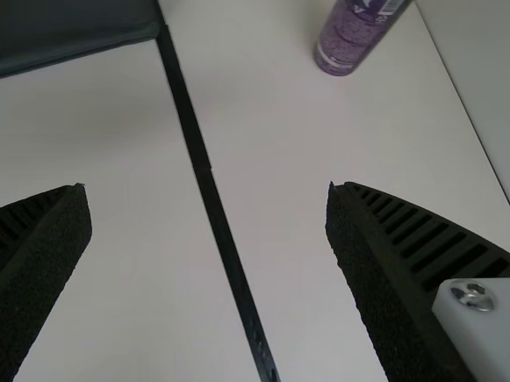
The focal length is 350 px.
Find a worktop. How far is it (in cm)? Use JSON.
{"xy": [260, 126], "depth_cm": 37.7}
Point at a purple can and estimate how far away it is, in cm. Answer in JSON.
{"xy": [357, 27], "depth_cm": 31.6}
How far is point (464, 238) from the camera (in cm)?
7.9
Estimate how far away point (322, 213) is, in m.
0.362
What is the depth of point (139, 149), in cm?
36.5
